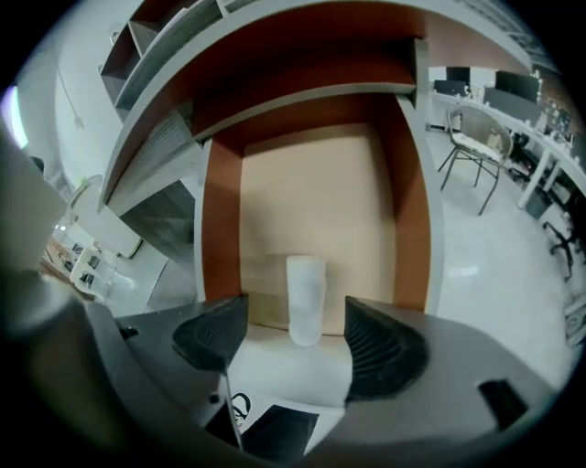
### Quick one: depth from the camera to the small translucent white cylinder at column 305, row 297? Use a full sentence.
The small translucent white cylinder at column 305, row 297 lies at roughly 9.8 centimeters from the camera.

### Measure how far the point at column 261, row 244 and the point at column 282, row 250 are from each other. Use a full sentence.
The direct distance between the point at column 261, row 244 and the point at column 282, row 250 works out to 2.6 centimeters.

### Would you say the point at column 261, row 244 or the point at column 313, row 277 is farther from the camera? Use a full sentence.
Of the point at column 261, row 244 and the point at column 313, row 277, the more remote from the camera is the point at column 261, row 244.

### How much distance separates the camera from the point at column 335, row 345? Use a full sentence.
Relative to the camera, the point at column 335, row 345 sits at a depth of 10.6 centimeters.

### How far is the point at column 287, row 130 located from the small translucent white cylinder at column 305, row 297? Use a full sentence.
From the point at column 287, row 130 to the small translucent white cylinder at column 305, row 297 it is 17.5 centimeters.

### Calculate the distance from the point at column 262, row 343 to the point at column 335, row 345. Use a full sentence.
Between the point at column 262, row 343 and the point at column 335, row 345, the distance is 7.1 centimeters.

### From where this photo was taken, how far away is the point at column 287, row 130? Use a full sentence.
The camera's distance to the point at column 287, row 130 comes out to 14.0 centimeters.

